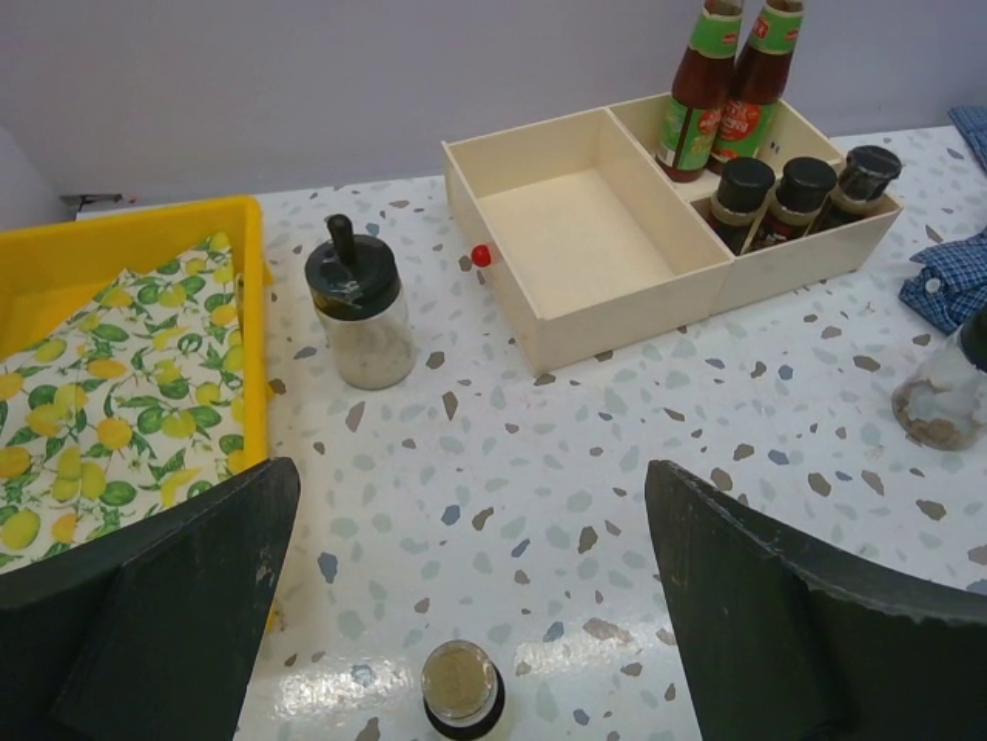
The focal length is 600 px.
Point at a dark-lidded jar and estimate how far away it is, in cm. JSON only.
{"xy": [350, 270], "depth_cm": 40.2}
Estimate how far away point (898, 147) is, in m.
0.665
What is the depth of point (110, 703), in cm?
7.7
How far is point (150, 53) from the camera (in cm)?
53.1
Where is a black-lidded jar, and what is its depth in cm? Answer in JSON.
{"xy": [745, 181], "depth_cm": 46.1}
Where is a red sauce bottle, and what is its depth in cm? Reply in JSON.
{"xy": [700, 85], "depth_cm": 54.0}
